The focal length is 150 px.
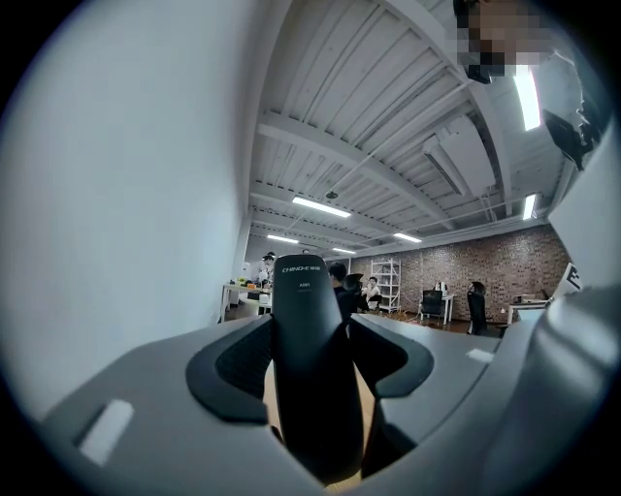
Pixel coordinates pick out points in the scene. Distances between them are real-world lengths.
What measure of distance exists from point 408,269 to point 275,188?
5.353 m

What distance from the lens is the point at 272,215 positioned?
4829 mm

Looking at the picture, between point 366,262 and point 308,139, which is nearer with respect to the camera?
point 308,139

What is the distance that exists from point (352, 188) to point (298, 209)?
1.865 meters

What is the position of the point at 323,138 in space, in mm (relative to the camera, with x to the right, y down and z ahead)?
(184, -1463, 1706)

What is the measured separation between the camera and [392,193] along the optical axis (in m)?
2.999

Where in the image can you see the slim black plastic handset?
[308, 291]

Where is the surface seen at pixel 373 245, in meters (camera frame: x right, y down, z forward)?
(2.495, -0.035, 5.530)

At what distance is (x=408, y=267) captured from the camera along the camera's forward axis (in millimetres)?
4975

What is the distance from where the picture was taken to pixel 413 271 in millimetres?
4763

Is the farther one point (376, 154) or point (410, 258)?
point (410, 258)

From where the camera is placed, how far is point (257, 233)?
511.4 centimetres

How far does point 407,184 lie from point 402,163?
0.476 meters

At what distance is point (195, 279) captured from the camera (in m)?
1.076

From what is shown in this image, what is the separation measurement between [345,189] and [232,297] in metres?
4.099

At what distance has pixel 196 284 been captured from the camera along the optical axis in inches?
43.43

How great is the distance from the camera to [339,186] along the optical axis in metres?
3.074

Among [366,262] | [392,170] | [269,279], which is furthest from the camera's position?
[366,262]
